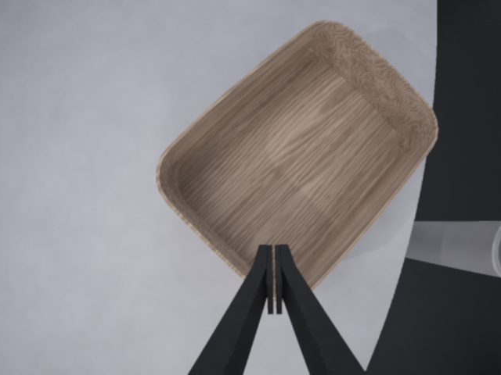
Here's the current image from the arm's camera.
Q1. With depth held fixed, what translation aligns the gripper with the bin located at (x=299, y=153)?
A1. right 3.2 cm and up 2.2 cm

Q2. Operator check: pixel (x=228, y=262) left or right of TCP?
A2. left

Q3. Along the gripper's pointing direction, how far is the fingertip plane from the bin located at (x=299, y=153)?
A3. 21.5 cm

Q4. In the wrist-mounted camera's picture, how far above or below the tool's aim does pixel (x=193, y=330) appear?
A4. down 17.4 cm

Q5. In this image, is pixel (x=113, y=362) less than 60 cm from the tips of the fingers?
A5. yes

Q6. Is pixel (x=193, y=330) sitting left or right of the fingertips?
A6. left

